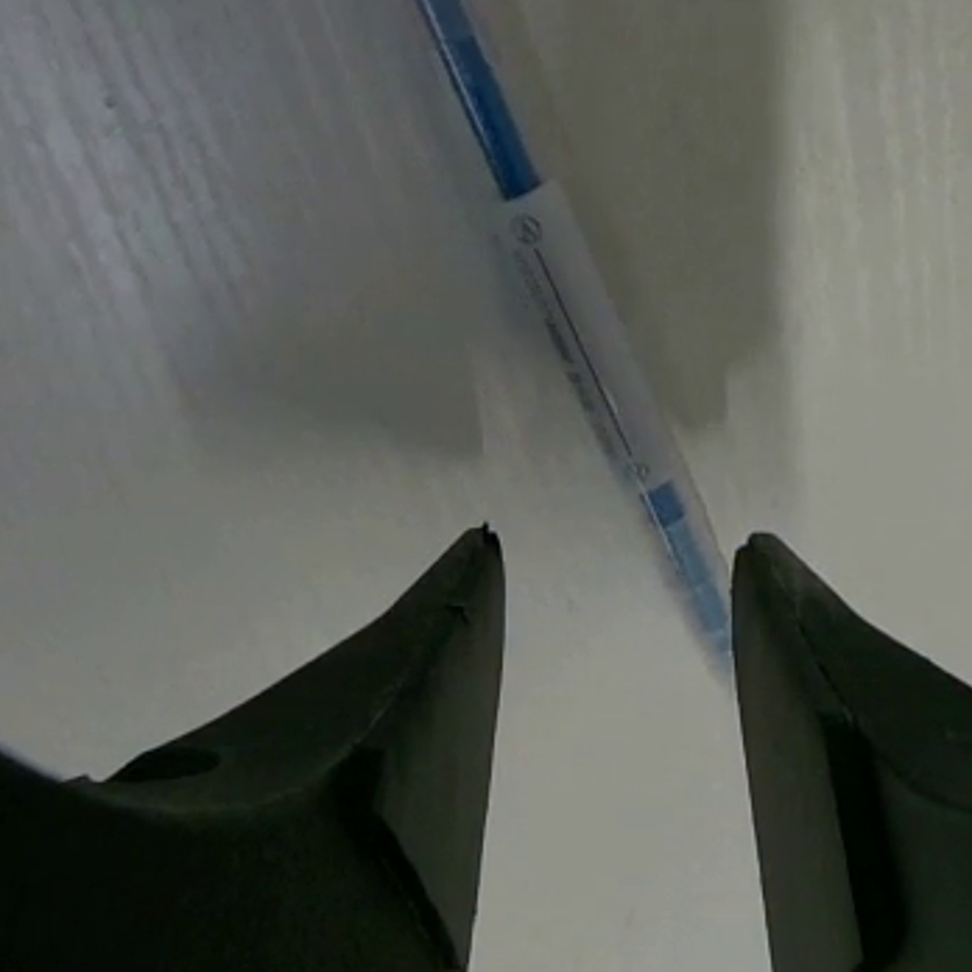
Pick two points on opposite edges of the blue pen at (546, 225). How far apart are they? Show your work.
Physical size ≈ 1.0 cm
Endpoints: (504, 247), (572, 213)
Size in the image = √((572 - 504)² + (247 - 213)²) = 76 px
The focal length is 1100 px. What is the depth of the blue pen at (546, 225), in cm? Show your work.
Distance from the camera = focal length × physical size / size in the image = 1100 × 1.0 / 76 = 14.5 cm
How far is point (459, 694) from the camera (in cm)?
10.8
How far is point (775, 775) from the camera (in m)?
0.110
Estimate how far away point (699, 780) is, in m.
0.205
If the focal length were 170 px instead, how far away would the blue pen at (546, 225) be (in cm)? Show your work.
Distance from the camera = focal length × physical size / size in the image = 170 × 1.0 / 76 = 2.2 cm
